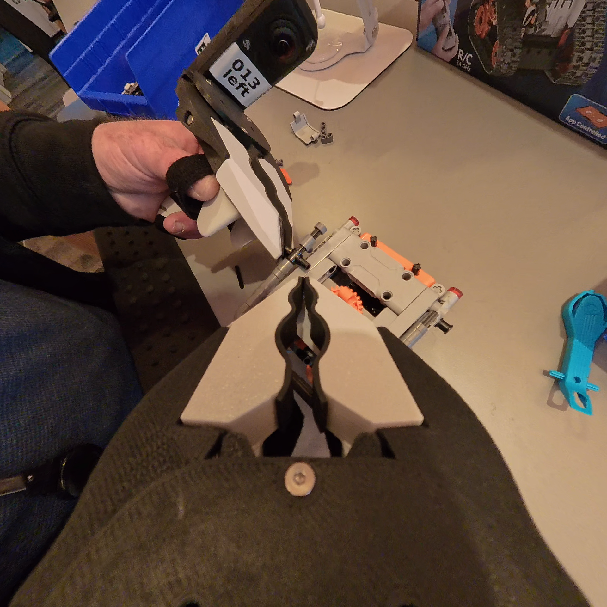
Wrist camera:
Ranking the point at <61, 266> and the point at <176, 226> by distance from the camera, which comes out farther?
[1] the point at <176, 226> [2] the point at <61, 266>
2
Ranking the point at <587, 472> and the point at <107, 401> by distance from the camera, which comes out farther?
[1] the point at <107, 401> [2] the point at <587, 472>
1
Ranking the point at <227, 29> and the point at <517, 111> by distance from the camera, which comes out farther?
[1] the point at <227, 29> [2] the point at <517, 111>
2
how far away is the point at <475, 362> from the camera in this shot
[1] 21.2 cm [2] 31.3 cm
1
Measure the point at <587, 472> to the point at <176, 226>, straight line.
[1] 104.2 cm [2] 60.4 cm [3] 35.0 cm [4] 20.3 cm
3
